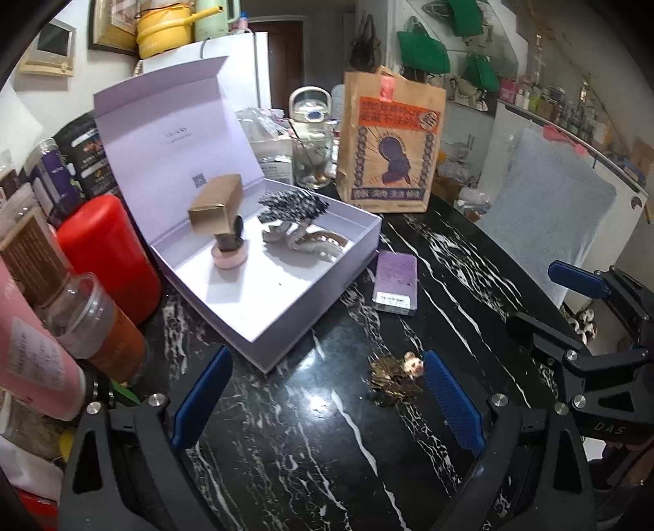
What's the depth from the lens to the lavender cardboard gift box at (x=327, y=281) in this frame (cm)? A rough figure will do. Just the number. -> 25
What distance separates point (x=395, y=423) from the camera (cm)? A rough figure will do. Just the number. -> 19
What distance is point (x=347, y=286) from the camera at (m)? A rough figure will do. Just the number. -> 0.30
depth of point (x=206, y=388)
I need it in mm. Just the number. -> 83
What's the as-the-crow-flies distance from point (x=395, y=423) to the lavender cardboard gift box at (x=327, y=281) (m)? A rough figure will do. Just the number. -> 0.15
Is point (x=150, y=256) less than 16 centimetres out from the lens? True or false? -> False.
